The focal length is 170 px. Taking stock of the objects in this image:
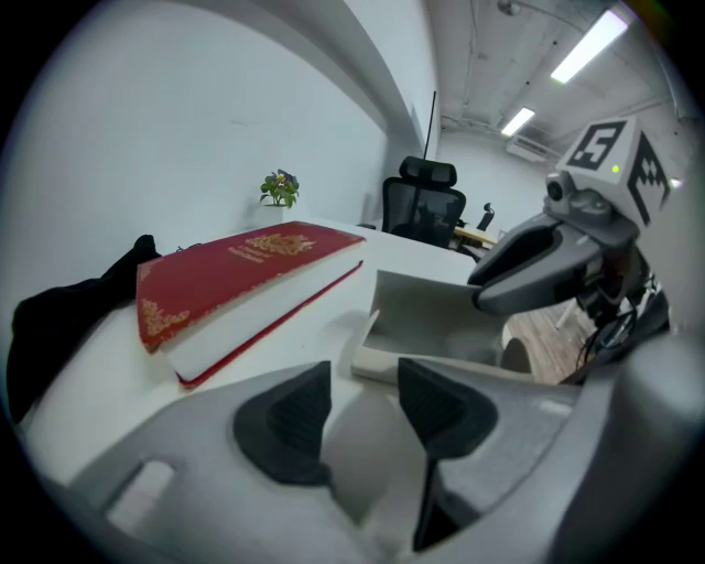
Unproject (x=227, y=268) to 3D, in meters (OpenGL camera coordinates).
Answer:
(-0.119, 0.011, -0.130)

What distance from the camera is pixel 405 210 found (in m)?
0.938

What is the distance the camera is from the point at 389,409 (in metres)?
0.090

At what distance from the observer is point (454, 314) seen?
0.133 m

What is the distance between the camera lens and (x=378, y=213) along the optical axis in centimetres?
126.7

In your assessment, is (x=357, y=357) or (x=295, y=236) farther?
(x=295, y=236)

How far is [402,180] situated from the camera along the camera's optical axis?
88.0 cm

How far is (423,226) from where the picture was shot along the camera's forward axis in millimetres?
946

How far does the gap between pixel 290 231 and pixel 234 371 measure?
0.692 ft

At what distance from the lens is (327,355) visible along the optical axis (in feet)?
0.404

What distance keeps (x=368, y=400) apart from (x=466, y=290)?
11.5 cm

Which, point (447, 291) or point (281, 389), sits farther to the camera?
point (447, 291)

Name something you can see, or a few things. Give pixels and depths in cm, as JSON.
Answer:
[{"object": "case", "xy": [440, 313], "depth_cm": 13.5}]

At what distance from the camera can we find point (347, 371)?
0.369 feet

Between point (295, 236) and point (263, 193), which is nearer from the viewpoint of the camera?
point (295, 236)

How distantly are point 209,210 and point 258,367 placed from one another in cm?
38.9

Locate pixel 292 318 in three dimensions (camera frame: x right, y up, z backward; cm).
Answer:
(-6.3, -3.7, -15.3)

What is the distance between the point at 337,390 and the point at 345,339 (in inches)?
1.83
